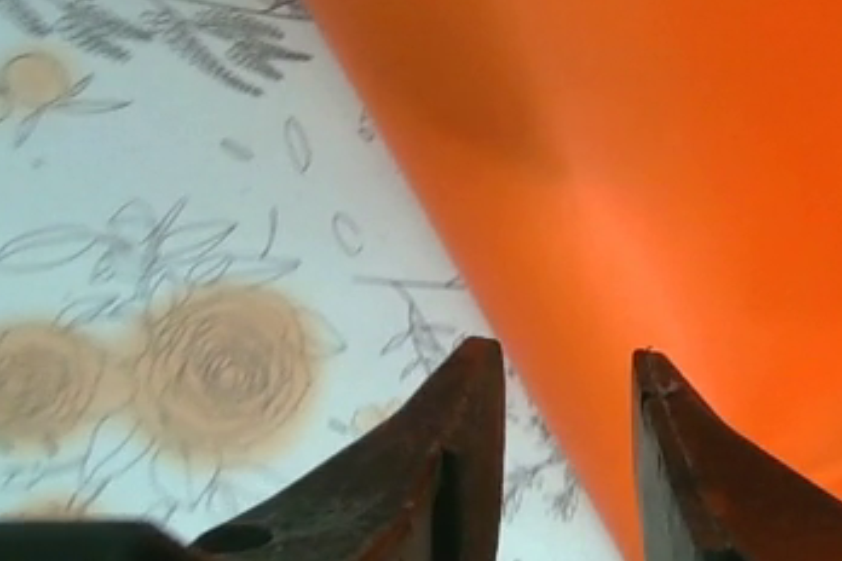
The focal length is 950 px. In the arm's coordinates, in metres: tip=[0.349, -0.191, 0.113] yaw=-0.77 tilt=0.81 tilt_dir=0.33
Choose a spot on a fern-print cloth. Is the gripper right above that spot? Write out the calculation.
Fern-print cloth: at (95, 170)
Spot straight below the gripper: (399, 259)
Gap right in the image ≈ -0.068 m
Gap up in the image ≈ 0.025 m
Image right, in the arm's axes = (cos(yaw), sin(yaw)) = (cos(-0.77), sin(-0.77)) = (0.718, -0.696)
Image up, in the arm's axes = (-sin(yaw), cos(yaw)) = (0.696, 0.718)
Move = gap right × image right + gap up × image up = -0.068 × (0.718, -0.696) + 0.025 × (0.696, 0.718) = (-0.031, 0.065) m
New position = tip + move = (0.349, -0.191) + (-0.031, 0.065) = (0.318, -0.126) m
Distance to move = √((-0.031)² + 0.065²) = 0.072 m
Lined up (within 0.02 m)? 0.072 ≥ 0.02, so no
